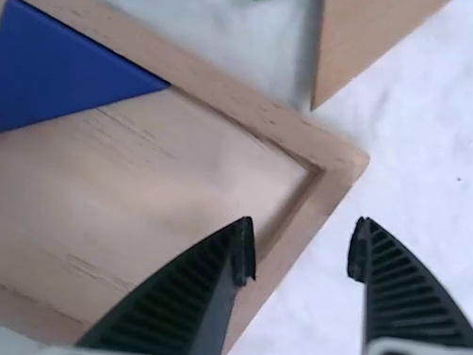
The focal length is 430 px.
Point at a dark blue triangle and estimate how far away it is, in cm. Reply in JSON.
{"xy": [47, 82], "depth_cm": 13.1}
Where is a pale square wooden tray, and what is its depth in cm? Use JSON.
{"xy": [122, 200], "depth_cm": 14.9}
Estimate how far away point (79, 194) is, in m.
0.148
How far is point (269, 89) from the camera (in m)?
0.132
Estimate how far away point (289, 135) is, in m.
0.128
